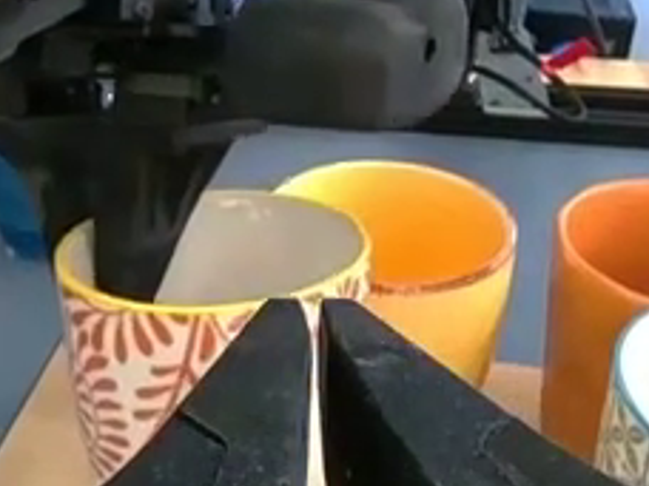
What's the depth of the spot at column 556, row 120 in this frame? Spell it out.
sixty-eight centimetres

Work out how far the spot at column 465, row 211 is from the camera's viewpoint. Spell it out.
thirty-four centimetres

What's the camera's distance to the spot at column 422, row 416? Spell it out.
eight centimetres

